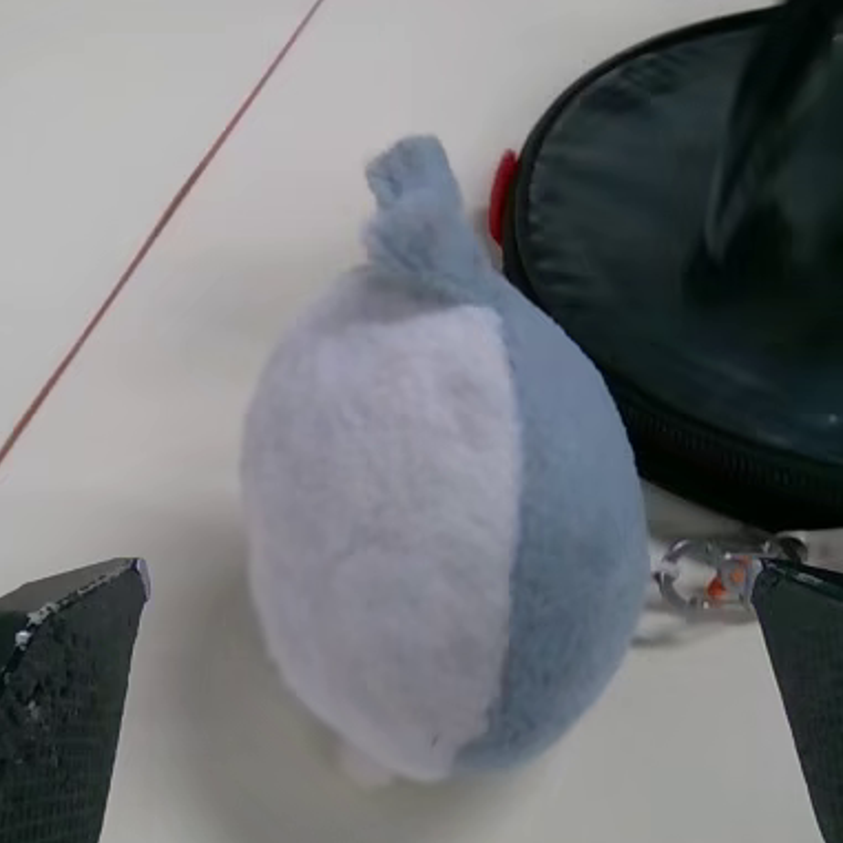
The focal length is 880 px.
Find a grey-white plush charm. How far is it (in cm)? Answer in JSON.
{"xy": [436, 578], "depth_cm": 11.6}
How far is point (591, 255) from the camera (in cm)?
21.9
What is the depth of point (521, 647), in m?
0.116
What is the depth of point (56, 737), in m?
0.074
